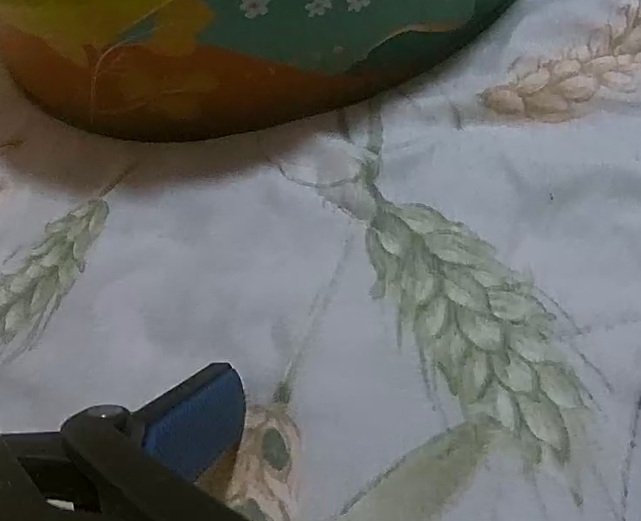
Quick one: the spot at pixel 130,216 or the spot at pixel 194,508, which is farther out from the camera?
the spot at pixel 130,216

So how far away from us is the spot at pixel 231,192 in this picture in mm?
195 mm

Which one is closer to the lens, the spot at pixel 40,448 or the spot at pixel 395,108, in this image?
the spot at pixel 40,448

From the camera, how far is the spot at pixel 470,122 in mm?
189 mm

is the spot at pixel 174,104 further away than 300 mm from cam
(Y/N)
N

What's the distance between the spot at pixel 174,104 and the spot at pixel 194,508 in mm?
151 mm

